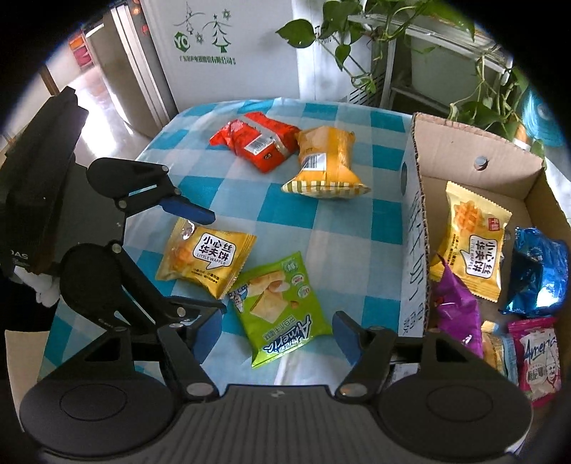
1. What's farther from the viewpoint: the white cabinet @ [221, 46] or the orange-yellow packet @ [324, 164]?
white cabinet
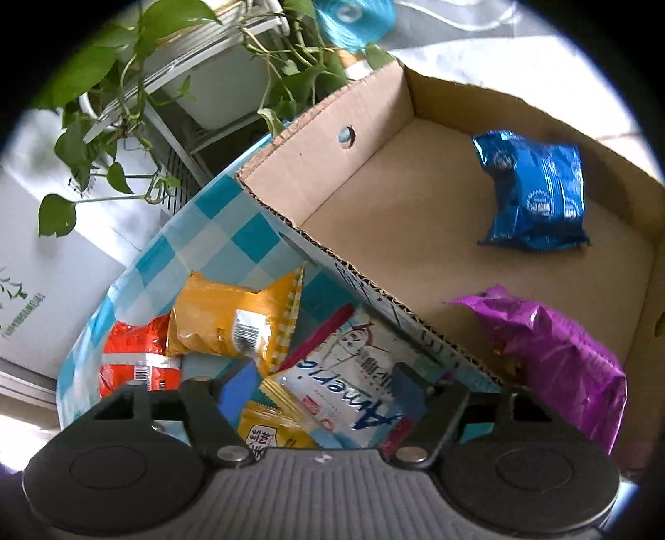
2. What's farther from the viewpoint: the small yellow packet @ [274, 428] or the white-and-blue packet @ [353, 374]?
small yellow packet
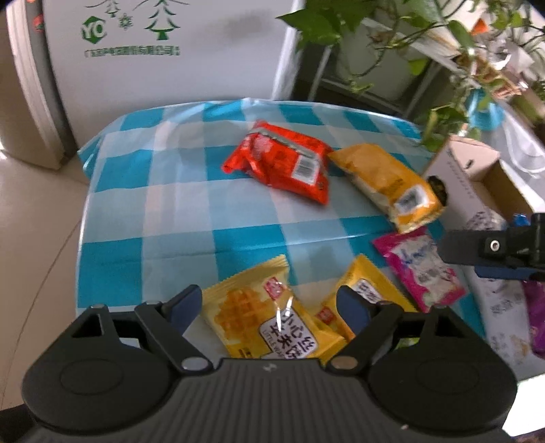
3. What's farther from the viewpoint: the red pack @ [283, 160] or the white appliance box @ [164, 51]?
white appliance box
